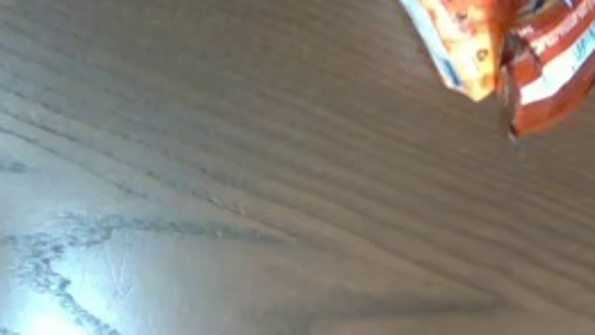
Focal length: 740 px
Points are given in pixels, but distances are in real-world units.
<question>Now find how far point x=124, y=128 is from point x=251, y=267.</question>
<answer>Estimated: 80 millimeters.</answer>
<question>please estimate depth for point x=124, y=128</question>
<answer>It's 277 millimeters away.</answer>
<question>What's the range from the camera to point x=213, y=256?</question>
<answer>That's 304 millimeters.</answer>
<question>Work out how far point x=153, y=256 is from the camera's viewpoint.</question>
<answer>298 millimeters or so.</answer>
